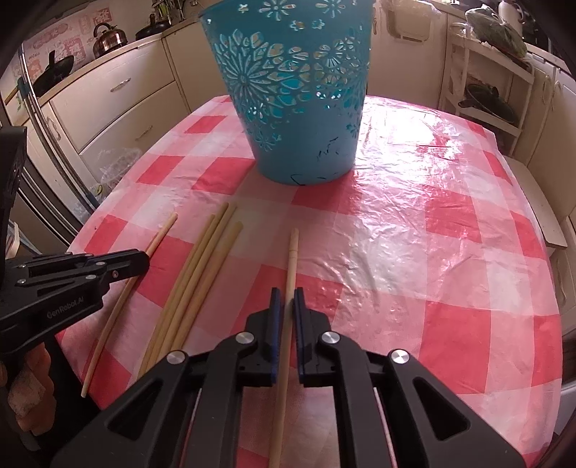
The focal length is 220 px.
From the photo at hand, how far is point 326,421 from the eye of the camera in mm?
85

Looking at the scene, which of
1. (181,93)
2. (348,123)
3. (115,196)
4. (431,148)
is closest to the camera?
(348,123)

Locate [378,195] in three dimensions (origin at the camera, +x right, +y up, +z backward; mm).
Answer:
(75, 38, -171)

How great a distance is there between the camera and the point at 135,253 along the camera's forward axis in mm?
141

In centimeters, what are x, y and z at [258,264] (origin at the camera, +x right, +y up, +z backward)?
(-2.0, -1.6, -14.8)

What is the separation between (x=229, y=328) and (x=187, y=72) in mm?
1467

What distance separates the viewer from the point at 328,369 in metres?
0.067

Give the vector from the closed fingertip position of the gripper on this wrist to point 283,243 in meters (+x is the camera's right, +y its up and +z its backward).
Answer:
(-0.004, 0.035, -0.027)

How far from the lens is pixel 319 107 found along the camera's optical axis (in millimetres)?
125

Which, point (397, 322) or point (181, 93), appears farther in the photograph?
point (181, 93)

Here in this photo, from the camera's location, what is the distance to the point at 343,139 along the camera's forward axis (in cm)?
15.5

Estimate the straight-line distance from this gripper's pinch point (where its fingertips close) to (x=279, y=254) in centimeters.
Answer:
3.6

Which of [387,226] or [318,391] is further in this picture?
[387,226]

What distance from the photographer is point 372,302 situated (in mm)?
122

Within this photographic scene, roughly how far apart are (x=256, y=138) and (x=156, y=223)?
12.3 cm

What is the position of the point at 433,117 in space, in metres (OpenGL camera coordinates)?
(0.222, 0.189, -0.244)

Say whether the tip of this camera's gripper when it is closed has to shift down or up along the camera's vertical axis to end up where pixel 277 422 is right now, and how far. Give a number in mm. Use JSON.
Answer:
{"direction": "down", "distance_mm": 59}

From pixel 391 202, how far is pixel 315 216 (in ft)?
0.215

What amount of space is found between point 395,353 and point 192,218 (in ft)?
0.589

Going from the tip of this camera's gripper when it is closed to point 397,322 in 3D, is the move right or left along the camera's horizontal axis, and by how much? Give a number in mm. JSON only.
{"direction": "right", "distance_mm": 63}

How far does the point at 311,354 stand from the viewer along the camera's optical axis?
0.240 feet

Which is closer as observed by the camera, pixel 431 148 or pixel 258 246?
pixel 258 246

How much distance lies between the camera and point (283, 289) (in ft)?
0.444

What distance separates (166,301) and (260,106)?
0.150 metres

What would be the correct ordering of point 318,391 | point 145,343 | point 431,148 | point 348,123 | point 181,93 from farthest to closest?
1. point 181,93
2. point 431,148
3. point 348,123
4. point 145,343
5. point 318,391

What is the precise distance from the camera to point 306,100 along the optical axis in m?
0.120
